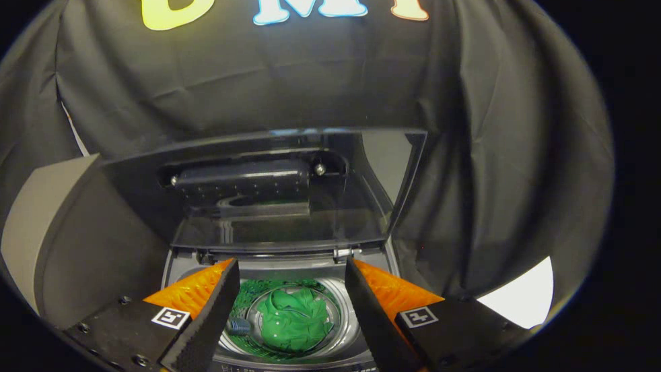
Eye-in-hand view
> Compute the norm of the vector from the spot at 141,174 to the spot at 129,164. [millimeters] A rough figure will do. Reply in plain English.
Measured in 3D, the distance from the spot at 141,174 to the spot at 129,164 is 21 mm.
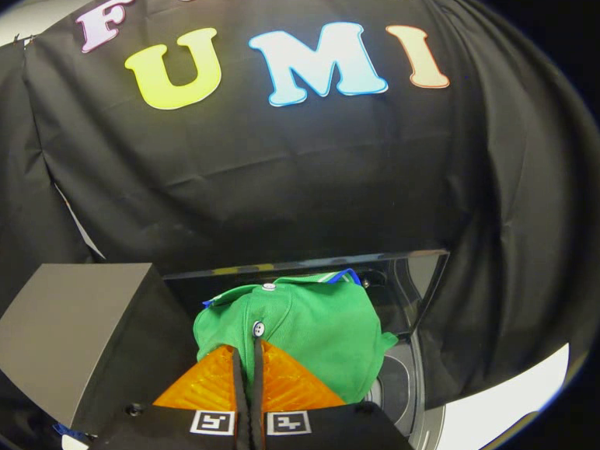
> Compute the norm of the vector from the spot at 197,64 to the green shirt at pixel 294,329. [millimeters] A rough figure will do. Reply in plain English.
Measured in 3D, the distance from the spot at 197,64 to the green shirt at pixel 294,329 is 852 mm.
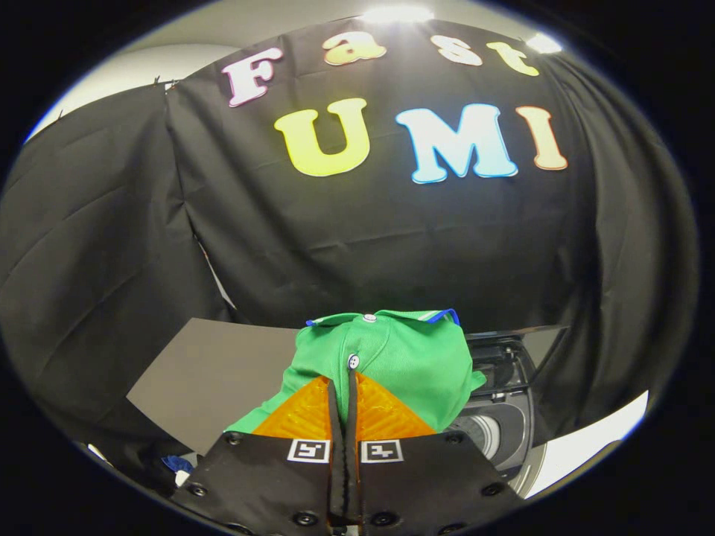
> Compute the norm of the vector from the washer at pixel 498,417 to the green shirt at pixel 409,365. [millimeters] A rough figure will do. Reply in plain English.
Measured in 3D, the distance from the washer at pixel 498,417 to the green shirt at pixel 409,365 is 465 mm.
